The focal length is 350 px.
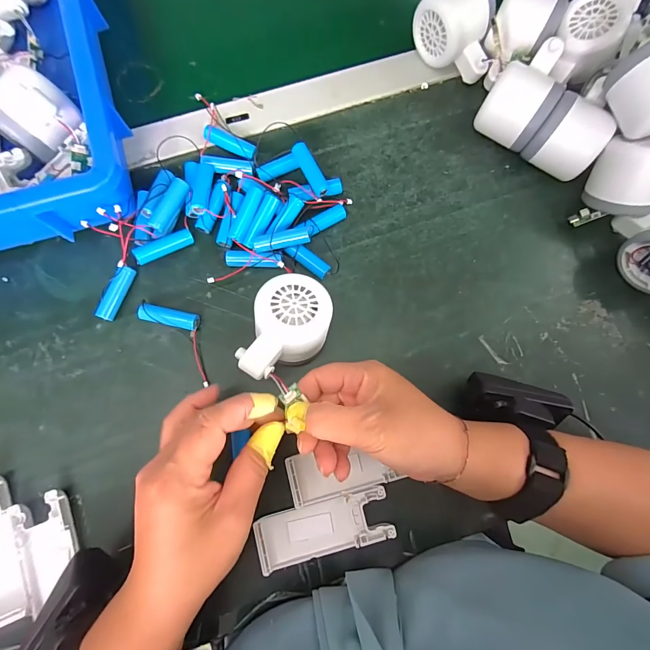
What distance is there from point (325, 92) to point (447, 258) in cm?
21.2

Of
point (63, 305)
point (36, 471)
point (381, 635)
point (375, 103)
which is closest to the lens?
point (381, 635)

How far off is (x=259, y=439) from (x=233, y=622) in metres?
0.16

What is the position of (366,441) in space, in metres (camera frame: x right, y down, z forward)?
(0.025, 0.070, 0.210)

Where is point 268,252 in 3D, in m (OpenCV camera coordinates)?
(-0.049, -0.064, 0.311)

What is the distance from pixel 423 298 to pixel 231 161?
0.22 m

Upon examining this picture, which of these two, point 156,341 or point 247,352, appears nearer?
point 247,352

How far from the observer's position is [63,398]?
11.87 inches

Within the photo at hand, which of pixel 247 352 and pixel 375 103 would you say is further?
pixel 375 103

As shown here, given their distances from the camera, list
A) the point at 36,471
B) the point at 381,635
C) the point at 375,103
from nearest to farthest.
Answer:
the point at 381,635 < the point at 36,471 < the point at 375,103

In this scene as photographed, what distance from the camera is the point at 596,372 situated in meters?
0.31

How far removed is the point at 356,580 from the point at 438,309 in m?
0.22

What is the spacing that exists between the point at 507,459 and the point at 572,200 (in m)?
0.26

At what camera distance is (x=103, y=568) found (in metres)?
0.24

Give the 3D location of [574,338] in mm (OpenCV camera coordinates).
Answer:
(226, 12, 311)

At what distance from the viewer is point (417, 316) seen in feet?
1.05

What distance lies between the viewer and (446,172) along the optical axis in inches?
13.63

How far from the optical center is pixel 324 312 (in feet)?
0.88

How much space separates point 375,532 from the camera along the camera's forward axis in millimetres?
276

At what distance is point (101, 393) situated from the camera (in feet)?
0.99

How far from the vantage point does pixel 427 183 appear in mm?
343

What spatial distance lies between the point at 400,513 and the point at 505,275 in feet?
0.77

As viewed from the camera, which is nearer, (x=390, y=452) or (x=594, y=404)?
(x=390, y=452)
